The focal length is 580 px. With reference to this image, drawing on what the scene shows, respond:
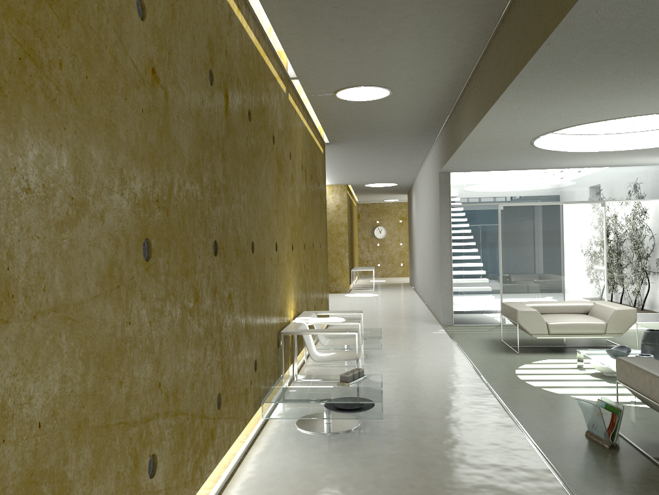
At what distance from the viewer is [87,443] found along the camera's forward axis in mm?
1875

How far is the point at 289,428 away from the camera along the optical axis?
15.1 ft

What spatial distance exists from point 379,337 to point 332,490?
3796 millimetres

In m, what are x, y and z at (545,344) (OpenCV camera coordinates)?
(3.01, 1.36, 8.08)

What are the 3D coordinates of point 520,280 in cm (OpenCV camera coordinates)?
(332, 57, 1006)

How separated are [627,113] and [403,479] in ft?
14.2

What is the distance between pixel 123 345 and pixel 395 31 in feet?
12.8

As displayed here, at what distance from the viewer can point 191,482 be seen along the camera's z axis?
288 cm

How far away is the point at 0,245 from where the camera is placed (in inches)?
57.9

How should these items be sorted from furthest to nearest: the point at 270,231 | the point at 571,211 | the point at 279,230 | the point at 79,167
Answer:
the point at 571,211 → the point at 279,230 → the point at 270,231 → the point at 79,167

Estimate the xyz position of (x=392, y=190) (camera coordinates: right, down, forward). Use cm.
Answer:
(213, -196, 1973)

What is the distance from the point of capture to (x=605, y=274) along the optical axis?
390 inches

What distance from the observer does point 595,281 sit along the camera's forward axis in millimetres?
9953

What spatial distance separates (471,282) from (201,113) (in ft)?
25.6

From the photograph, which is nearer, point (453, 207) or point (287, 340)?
point (287, 340)

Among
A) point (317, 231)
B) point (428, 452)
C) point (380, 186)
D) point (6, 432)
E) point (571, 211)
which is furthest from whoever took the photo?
point (380, 186)

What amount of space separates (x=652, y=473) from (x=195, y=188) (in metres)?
3.23

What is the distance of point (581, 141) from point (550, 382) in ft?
12.7

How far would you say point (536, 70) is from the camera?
14.0 feet

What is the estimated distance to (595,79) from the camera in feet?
14.8

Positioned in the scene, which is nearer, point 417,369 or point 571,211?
point 417,369

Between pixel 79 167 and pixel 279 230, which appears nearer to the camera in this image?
pixel 79 167

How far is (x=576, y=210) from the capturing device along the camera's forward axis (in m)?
9.97
